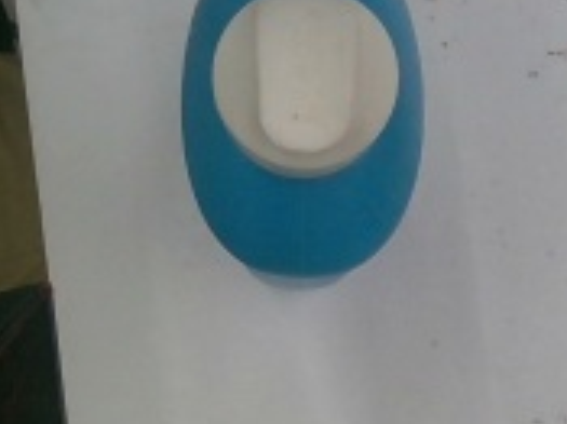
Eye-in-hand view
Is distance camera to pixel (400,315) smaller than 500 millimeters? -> Yes.
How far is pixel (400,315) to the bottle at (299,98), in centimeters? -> ~21.0 centimeters.
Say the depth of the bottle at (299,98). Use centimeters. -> ~11.6 centimeters.
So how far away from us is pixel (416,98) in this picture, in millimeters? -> ~157 millimeters.
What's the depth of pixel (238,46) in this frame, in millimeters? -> ~124 millimeters.
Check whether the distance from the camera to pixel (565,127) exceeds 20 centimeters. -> Yes.
